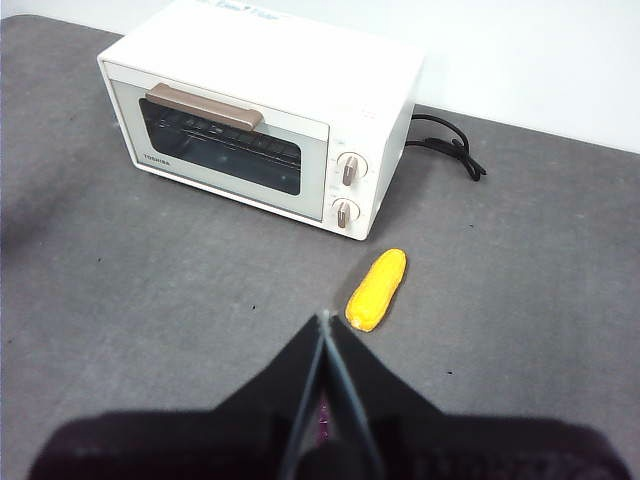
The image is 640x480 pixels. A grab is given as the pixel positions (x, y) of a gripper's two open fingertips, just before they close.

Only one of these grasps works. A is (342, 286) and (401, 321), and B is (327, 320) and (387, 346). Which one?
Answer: A

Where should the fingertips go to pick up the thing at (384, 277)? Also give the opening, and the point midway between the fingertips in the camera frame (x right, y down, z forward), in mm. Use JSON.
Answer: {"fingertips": [[355, 282], [399, 302]], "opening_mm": 61, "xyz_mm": [63, 70, 580]}

